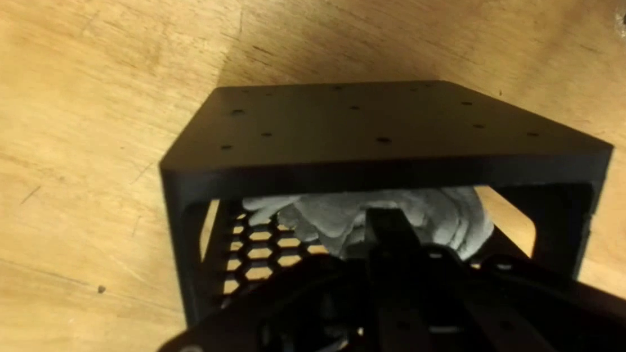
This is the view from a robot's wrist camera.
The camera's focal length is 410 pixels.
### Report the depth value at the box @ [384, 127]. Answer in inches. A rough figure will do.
6 inches from the camera.

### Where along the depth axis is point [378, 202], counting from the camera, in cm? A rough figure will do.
It's roughly 18 centimetres from the lens.

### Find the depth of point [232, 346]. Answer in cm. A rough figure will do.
Depth: 9 centimetres.

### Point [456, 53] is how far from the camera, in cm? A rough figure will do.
It's about 24 centimetres away.

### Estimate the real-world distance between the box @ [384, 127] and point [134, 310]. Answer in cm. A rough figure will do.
approx 23 centimetres

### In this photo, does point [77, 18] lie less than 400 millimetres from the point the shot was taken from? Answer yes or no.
yes

